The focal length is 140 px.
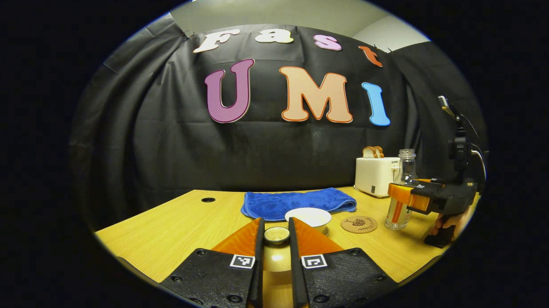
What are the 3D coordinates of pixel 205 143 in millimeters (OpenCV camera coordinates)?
(-309, -55, 586)

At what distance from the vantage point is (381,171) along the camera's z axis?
0.377 meters

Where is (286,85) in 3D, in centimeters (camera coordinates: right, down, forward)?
(5.1, -34.7, 56.4)

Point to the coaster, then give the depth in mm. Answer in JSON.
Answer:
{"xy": [359, 224], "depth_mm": 242}

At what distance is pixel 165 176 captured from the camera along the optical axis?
20.02 inches

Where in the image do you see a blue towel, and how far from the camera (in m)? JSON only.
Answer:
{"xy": [299, 202], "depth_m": 0.380}

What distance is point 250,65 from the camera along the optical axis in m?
0.445

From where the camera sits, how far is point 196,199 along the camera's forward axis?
0.458 meters

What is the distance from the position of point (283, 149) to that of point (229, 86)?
404 millimetres

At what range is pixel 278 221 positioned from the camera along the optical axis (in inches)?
12.23

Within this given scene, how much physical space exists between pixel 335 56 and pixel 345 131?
533 mm

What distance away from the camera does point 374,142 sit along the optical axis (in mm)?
577

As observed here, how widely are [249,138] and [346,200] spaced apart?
0.446m

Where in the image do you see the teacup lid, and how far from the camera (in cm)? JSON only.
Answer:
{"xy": [276, 234], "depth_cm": 11.3}

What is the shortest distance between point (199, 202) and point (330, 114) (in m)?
0.666

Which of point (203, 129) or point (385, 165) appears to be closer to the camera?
point (385, 165)

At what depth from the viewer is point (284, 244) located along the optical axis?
0.103 metres

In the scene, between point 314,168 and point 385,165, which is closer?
point 385,165

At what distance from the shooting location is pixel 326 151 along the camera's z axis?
58.8 cm
